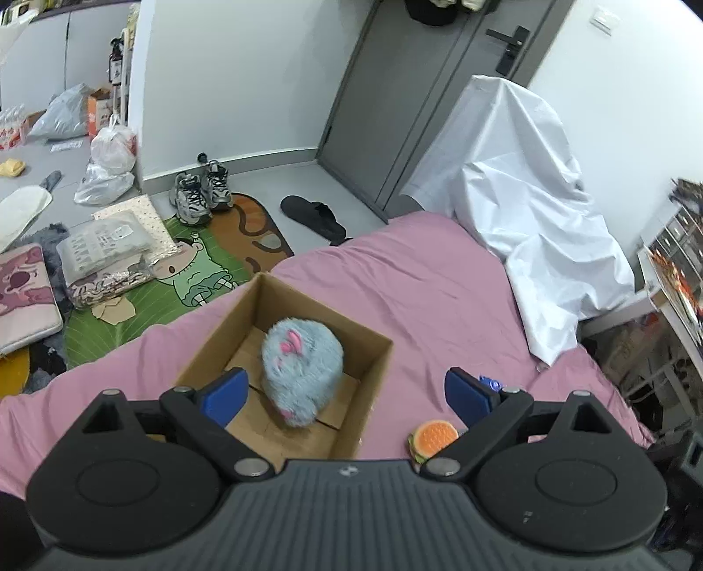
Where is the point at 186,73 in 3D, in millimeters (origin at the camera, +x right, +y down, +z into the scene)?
(-539, -736, 813)

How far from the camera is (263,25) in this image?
0.837 m

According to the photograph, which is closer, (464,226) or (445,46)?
(464,226)

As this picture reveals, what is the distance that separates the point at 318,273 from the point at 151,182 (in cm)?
98.0

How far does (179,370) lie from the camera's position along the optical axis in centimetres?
30.2

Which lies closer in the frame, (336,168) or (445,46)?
(445,46)

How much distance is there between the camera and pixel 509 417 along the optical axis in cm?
7.6

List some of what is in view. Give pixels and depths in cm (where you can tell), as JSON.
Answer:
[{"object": "bed", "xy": [418, 281], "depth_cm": 51.7}, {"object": "cardboard box", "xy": [362, 394]}]

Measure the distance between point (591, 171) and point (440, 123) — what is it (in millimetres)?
584

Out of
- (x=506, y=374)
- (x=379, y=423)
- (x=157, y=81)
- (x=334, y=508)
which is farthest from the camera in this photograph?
(x=157, y=81)

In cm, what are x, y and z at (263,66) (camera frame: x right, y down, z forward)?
(-31.6, -85.5, 99.0)

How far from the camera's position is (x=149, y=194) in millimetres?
1047

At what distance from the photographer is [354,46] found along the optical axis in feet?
3.781

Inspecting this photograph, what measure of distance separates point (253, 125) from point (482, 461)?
55.40 inches

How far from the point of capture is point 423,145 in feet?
3.842

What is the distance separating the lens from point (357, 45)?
3.770ft

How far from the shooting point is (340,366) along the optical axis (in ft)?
0.987

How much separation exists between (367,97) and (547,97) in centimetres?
77.6
